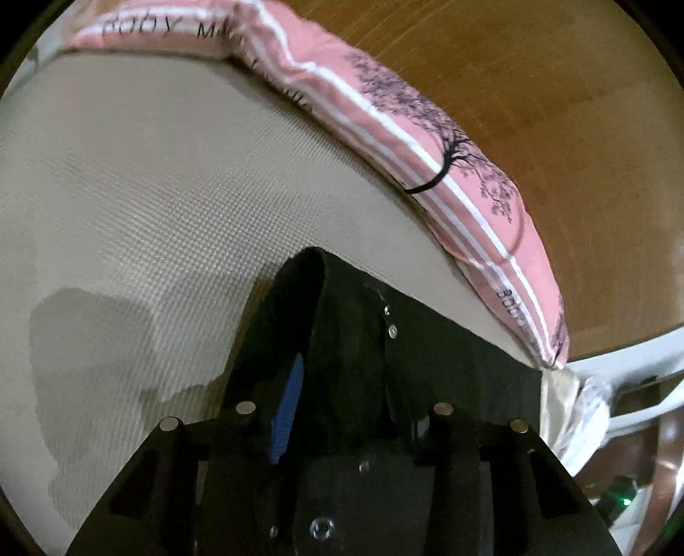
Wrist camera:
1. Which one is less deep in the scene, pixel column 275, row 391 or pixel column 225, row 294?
pixel column 275, row 391
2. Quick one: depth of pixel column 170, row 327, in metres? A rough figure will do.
0.11
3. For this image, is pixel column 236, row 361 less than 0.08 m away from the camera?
No
